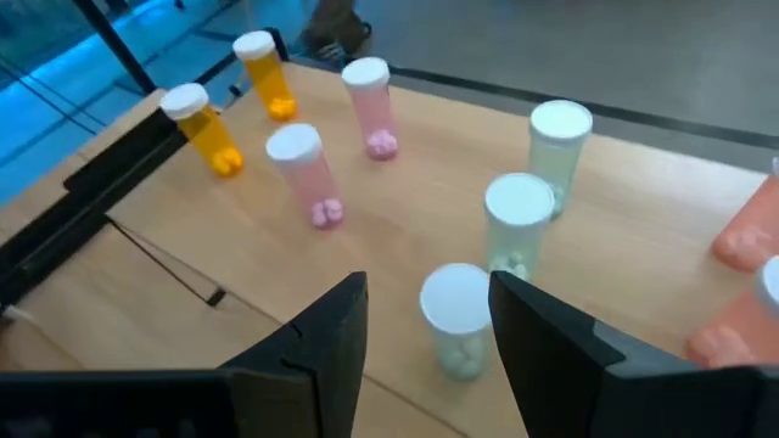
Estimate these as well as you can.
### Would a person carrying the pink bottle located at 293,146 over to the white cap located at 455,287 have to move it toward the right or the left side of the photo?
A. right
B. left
A

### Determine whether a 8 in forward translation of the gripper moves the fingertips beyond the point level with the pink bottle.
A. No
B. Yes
B

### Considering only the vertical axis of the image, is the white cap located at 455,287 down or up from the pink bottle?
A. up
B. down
B

